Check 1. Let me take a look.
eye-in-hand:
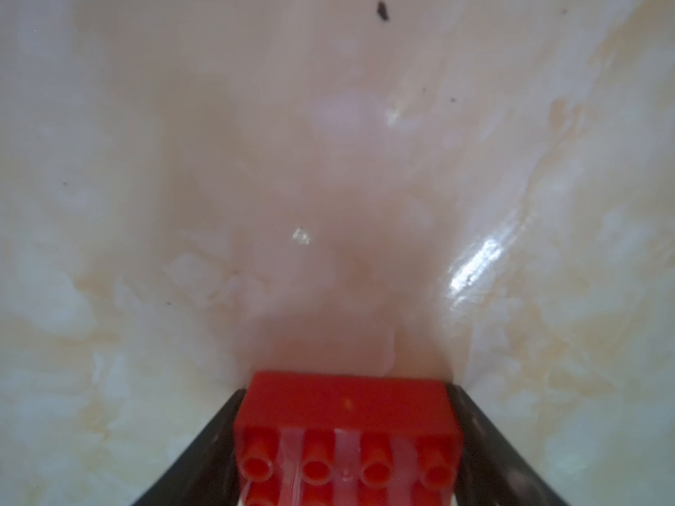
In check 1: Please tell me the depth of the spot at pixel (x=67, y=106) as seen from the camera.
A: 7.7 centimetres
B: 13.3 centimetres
A

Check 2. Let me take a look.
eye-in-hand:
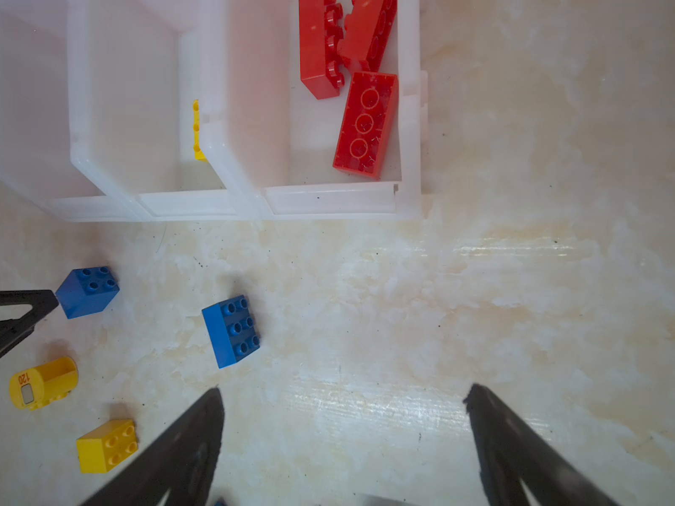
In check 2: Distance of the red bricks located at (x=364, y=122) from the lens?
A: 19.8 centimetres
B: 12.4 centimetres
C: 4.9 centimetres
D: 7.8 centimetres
A

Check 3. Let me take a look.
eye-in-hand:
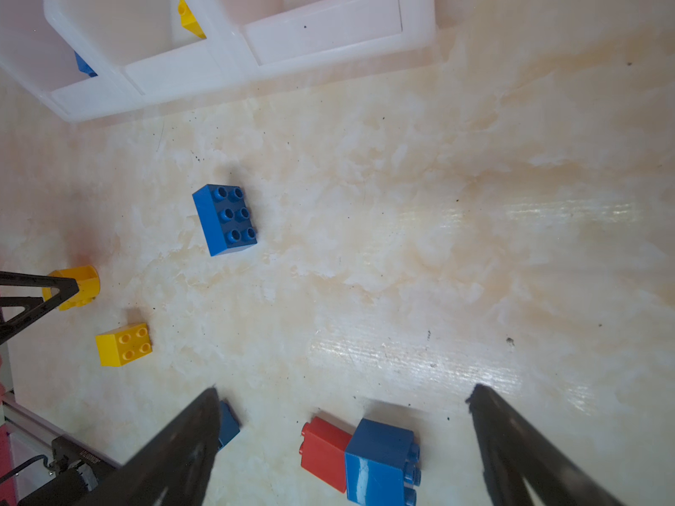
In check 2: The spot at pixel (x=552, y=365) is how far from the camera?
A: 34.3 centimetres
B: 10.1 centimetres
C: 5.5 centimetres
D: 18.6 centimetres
D

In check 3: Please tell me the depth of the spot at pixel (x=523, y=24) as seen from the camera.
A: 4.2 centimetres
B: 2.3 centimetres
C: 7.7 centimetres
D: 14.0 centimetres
D

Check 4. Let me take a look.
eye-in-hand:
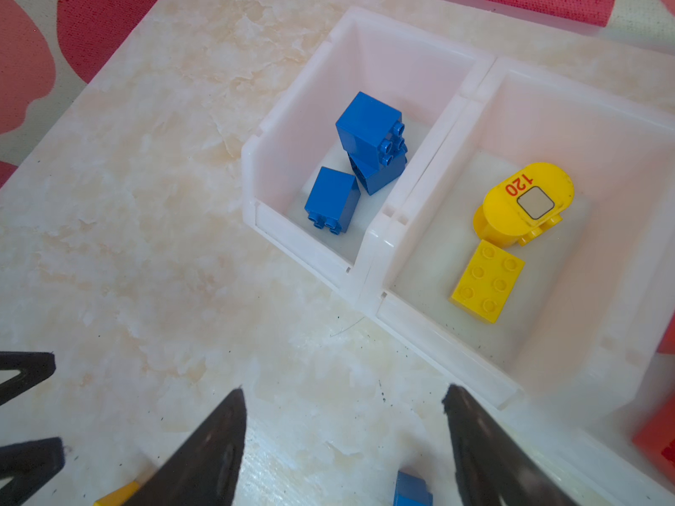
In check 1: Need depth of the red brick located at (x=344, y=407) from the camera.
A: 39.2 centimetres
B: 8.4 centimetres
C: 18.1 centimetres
B

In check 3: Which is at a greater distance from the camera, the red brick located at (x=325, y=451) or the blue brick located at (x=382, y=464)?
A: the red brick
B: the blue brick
A

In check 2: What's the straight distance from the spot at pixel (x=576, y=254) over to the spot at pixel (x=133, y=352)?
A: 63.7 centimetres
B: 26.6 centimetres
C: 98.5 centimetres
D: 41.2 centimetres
D

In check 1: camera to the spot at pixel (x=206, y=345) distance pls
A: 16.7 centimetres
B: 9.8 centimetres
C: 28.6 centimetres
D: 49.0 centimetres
B

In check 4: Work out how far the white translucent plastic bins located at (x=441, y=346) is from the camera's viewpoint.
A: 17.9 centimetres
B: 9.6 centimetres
A

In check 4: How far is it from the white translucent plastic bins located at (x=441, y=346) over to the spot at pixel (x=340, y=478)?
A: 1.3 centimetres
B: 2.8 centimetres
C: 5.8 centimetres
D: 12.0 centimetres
D

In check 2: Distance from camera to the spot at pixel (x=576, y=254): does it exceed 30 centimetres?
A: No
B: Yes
A

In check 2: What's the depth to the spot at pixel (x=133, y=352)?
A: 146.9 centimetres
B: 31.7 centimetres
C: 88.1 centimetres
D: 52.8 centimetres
B

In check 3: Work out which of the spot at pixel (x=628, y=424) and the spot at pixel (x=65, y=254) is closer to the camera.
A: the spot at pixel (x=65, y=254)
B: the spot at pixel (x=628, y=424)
B

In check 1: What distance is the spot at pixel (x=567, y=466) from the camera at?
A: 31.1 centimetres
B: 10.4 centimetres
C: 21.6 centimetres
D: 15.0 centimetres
B

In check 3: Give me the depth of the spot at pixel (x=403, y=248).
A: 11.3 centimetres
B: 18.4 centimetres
B

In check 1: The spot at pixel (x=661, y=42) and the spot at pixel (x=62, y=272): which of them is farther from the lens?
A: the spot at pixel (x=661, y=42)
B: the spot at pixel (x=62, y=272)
B

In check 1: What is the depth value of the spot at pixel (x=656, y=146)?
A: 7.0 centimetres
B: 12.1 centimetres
A

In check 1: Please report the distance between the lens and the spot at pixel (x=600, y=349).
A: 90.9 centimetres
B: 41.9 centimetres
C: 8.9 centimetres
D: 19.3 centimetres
C

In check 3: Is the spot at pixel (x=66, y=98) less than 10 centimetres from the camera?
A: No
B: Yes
A

